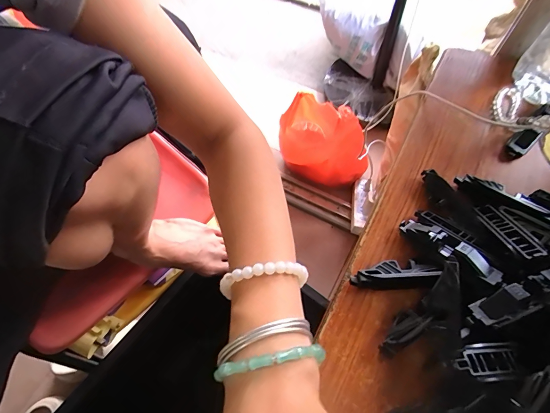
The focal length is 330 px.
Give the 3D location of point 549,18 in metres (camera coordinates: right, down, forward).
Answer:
(0.283, -0.194, 0.335)

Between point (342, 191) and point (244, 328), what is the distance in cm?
81.0

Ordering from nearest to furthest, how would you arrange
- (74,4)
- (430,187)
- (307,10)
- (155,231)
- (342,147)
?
(74,4) < (430,187) < (155,231) < (342,147) < (307,10)

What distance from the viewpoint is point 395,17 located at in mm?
939

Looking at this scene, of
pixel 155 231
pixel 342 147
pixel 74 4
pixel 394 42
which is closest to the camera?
pixel 74 4

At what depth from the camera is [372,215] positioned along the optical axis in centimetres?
29.8

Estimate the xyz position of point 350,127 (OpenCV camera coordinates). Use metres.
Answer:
(0.185, -0.195, 0.801)

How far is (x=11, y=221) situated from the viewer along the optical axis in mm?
157

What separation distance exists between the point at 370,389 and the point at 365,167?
760mm

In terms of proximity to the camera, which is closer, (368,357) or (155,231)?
(368,357)

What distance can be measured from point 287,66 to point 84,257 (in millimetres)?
1188

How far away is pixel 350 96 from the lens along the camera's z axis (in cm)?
112.5

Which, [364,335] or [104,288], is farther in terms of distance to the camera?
[104,288]

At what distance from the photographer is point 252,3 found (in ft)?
5.012

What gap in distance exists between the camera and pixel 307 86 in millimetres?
1158

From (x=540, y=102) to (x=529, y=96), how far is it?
0.039 ft

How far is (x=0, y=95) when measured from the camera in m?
0.136

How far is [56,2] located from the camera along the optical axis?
0.185m

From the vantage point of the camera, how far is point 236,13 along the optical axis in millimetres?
1617

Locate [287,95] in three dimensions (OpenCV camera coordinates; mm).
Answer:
(49, -419, 1230)

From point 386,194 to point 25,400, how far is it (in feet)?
2.864

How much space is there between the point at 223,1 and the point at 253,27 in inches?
9.54

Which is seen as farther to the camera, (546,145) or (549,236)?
(546,145)
